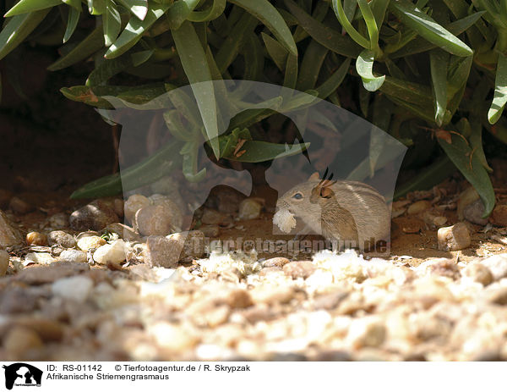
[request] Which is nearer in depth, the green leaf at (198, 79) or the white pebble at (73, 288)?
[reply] The white pebble
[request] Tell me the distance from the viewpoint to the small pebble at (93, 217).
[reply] 70.0 cm
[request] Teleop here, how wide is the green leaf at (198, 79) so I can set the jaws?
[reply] 1.7 cm
